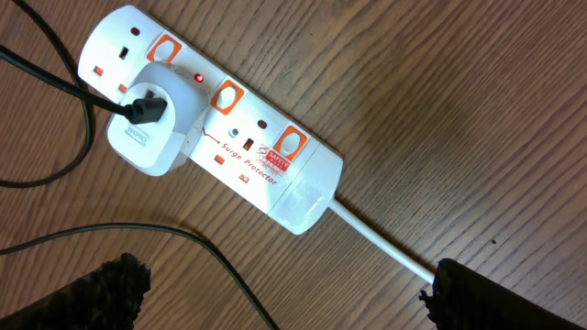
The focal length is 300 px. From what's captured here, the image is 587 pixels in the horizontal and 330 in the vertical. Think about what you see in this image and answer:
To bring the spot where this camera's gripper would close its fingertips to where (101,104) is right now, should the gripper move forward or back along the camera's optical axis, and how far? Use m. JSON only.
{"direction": "forward", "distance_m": 0.045}

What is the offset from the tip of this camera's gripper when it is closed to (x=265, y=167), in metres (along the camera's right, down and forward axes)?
(-0.018, -0.032, 0.115)

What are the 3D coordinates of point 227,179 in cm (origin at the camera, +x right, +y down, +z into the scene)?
(-4.6, 1.1, 21.6)

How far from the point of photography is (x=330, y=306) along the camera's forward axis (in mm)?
256

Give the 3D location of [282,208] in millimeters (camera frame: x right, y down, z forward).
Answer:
(-6, 32, 214)

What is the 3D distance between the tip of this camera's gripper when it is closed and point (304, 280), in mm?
172

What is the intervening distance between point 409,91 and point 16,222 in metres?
0.37

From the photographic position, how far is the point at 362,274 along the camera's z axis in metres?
0.25

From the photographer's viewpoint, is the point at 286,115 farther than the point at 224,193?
No

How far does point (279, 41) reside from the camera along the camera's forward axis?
216mm

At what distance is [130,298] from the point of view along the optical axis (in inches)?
3.41

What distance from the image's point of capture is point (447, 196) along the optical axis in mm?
223

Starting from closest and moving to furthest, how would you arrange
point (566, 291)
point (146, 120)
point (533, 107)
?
1. point (146, 120)
2. point (533, 107)
3. point (566, 291)

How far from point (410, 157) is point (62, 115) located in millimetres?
287

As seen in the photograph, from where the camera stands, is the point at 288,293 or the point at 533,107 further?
the point at 288,293

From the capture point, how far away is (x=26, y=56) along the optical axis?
0.24 meters

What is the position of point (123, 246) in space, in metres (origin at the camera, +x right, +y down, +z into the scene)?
(-0.153, 0.076, 0.271)

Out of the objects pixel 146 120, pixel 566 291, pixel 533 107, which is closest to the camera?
pixel 146 120

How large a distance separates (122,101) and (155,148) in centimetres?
3.4

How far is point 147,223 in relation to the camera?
26.2cm

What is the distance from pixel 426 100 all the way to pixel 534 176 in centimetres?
9.5

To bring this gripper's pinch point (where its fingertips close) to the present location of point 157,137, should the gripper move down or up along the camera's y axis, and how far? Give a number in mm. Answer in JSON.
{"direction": "up", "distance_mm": 50}

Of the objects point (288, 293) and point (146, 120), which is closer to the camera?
point (146, 120)

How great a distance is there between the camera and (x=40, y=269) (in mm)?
289

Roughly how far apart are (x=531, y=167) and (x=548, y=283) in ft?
0.31

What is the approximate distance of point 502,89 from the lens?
20.3 centimetres

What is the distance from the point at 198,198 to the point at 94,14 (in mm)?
166
